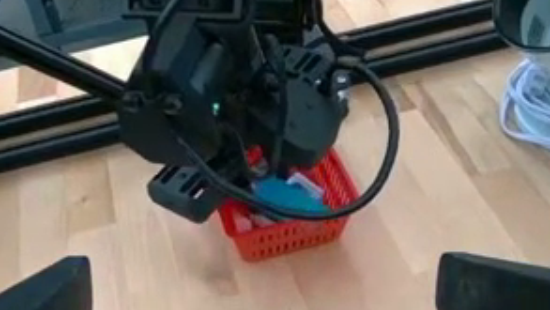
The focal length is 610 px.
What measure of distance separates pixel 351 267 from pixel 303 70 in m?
0.178

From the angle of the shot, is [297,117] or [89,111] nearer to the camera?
[297,117]

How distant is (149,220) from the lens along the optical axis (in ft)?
1.862

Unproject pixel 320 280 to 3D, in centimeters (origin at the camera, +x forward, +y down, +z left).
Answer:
(51.3, 10.5, -3.6)

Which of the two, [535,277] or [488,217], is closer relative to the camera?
[535,277]

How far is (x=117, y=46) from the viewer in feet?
2.551

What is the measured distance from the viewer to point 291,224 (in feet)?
1.616

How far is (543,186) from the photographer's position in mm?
573

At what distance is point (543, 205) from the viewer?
0.559 metres

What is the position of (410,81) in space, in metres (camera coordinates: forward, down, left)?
(0.690, -0.080, -0.146)

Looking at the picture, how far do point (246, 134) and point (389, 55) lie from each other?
32.3 centimetres

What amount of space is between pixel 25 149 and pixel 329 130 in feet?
1.185

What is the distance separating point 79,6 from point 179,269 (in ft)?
6.125

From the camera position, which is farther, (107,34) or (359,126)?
(107,34)

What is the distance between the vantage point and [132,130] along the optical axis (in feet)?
1.181

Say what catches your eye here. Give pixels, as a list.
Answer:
- teal block (278,196)

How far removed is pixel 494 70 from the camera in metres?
0.694

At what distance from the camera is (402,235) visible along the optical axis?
54.2 centimetres
